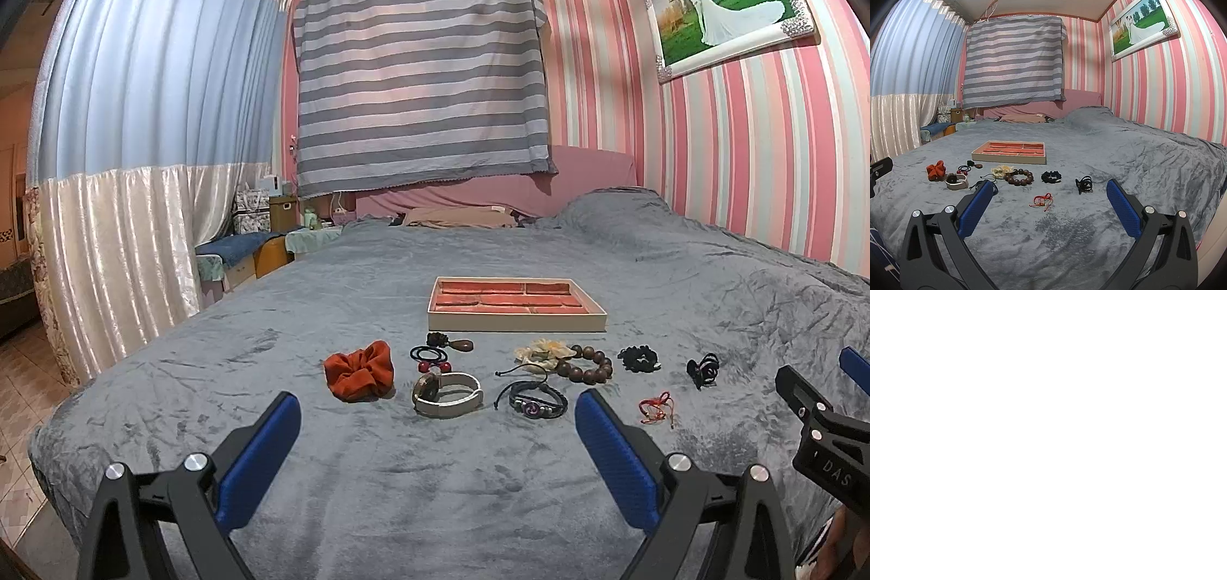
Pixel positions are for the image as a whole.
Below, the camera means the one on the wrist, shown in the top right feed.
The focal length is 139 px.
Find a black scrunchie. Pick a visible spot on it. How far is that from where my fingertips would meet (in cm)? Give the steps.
Where the fingertips would meet: at (1049, 179), depth ~ 12.9 cm
Black scrunchie: at (1051, 176), depth ~ 46.3 cm
Forward = object depth - fingertip depth = 46.3 - 12.9 = 33.4 cm
Right of the fingertips ~ 1.0 cm
Down from the fingertips ~ 8.3 cm
Total distance = sqrt(forward**2 + right**2 + down**2) = sqrt(33.4**2 + 1.0**2 + 8.3**2) = 34.4 cm
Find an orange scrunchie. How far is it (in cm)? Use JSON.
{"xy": [935, 170], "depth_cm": 34.4}
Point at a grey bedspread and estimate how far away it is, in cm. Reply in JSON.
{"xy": [1070, 234], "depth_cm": 22.9}
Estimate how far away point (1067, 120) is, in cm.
190.6
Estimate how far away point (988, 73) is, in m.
1.96
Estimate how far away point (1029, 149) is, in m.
0.76
